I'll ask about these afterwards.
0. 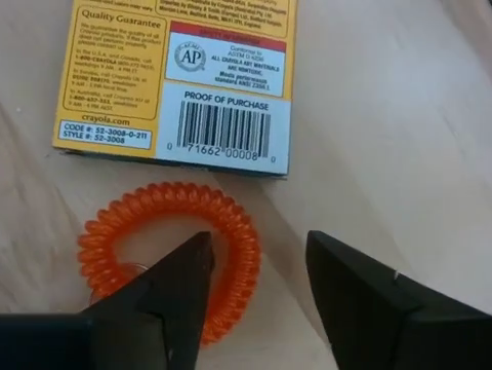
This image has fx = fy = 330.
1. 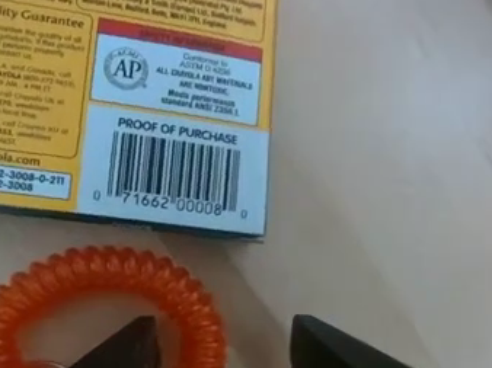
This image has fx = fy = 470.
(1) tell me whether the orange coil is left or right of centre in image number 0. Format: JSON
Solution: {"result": "left"}
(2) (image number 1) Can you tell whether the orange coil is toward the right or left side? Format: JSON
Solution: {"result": "left"}
